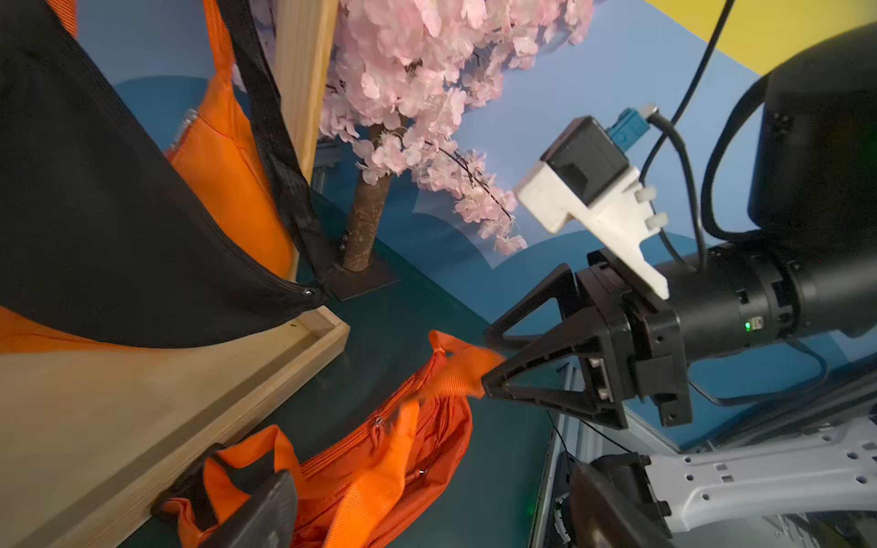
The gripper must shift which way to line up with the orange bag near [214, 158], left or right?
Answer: left
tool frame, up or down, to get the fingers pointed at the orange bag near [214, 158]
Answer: up
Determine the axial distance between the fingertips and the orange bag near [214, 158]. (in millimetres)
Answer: about 210 mm
